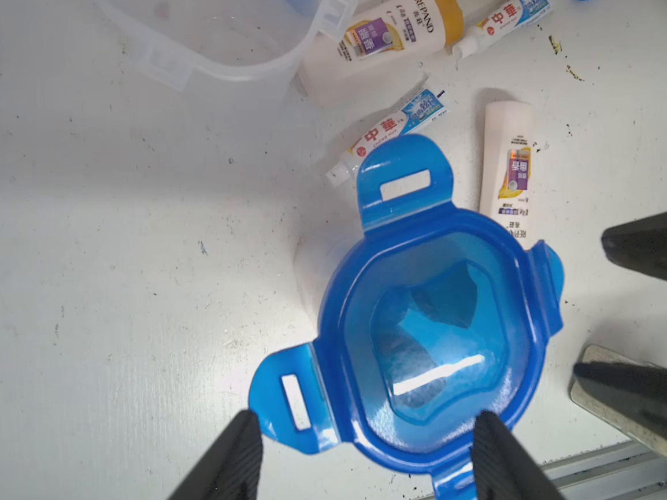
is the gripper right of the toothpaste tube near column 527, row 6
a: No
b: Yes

a

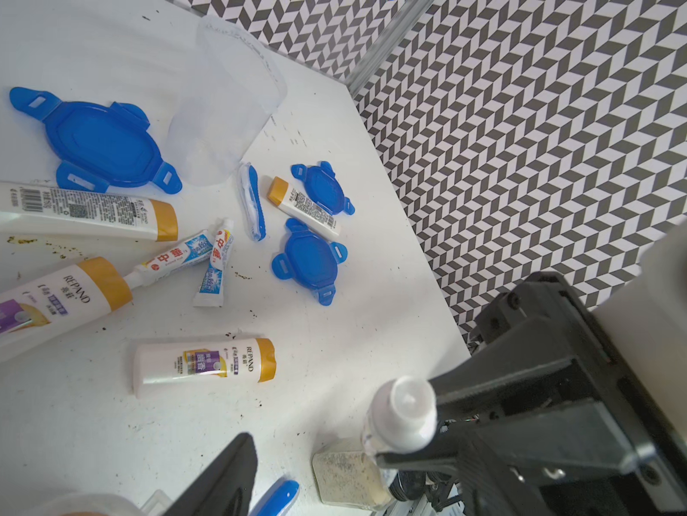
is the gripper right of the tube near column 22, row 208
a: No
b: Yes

b

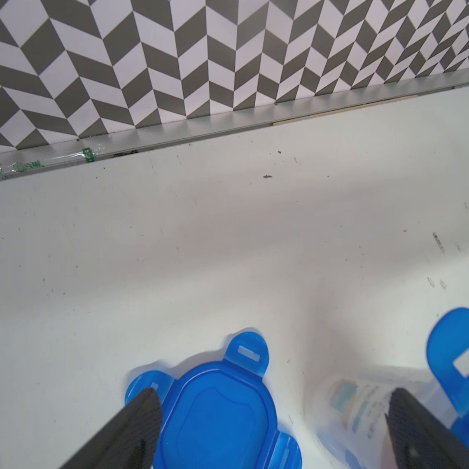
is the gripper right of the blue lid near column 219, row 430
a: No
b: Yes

b

